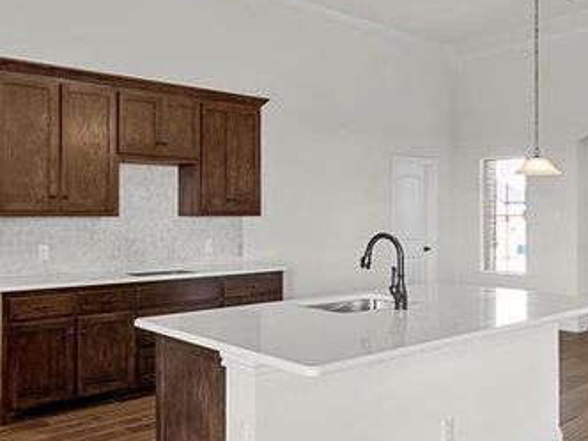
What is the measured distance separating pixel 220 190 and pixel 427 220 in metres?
3.67

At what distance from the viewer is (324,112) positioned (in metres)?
6.92

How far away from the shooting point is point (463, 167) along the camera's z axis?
8.65 meters

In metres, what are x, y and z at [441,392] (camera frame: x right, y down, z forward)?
(0.63, 0.76, 3.11)

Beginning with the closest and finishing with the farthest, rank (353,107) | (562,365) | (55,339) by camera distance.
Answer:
(55,339), (562,365), (353,107)

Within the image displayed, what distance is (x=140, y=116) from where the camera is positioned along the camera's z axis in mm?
4902

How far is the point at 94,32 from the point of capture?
193 inches

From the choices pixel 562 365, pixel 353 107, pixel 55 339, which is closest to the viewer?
pixel 55 339

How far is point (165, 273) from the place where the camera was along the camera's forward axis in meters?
5.09

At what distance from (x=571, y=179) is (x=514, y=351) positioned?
4761 mm

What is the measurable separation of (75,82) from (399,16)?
161 inches

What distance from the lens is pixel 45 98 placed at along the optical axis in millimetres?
4318

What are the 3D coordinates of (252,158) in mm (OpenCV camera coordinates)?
(-416, -567, 5843)

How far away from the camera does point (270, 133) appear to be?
629 centimetres

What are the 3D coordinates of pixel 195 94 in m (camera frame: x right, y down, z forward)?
(-0.84, -1.04, 5.29)

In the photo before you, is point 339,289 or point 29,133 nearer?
point 29,133

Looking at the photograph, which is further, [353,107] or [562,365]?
[353,107]

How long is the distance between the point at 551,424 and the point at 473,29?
524 centimetres

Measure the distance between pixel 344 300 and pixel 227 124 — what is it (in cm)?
252

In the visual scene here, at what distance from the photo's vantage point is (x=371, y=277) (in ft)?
24.4

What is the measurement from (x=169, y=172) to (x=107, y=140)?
87cm

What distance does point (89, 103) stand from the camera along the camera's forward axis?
4.56 meters

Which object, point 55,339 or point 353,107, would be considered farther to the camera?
point 353,107
